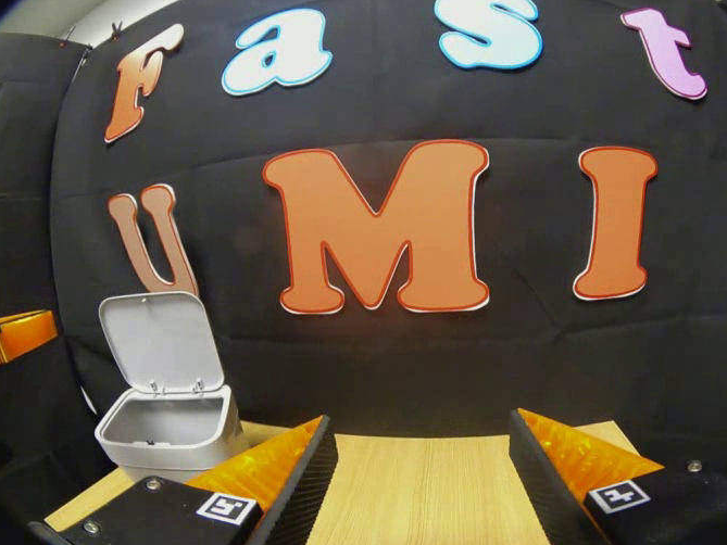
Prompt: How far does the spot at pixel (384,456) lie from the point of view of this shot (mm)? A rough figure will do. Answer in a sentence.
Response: The camera sees the spot at pixel (384,456) at a depth of 634 millimeters.

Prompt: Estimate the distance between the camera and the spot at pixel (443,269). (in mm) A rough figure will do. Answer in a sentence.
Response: In camera coordinates, the spot at pixel (443,269) has a depth of 564 millimeters.

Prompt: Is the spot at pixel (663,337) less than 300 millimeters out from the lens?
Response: No

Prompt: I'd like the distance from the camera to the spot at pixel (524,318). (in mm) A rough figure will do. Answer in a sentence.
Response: The distance between the lens and the spot at pixel (524,318) is 564 millimeters.

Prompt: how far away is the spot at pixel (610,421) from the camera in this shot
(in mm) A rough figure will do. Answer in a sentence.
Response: In this image, the depth of the spot at pixel (610,421) is roughly 582 millimeters.

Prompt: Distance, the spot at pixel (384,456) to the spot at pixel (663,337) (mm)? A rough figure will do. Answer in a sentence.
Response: The distance from the spot at pixel (384,456) to the spot at pixel (663,337) is 652 millimeters.

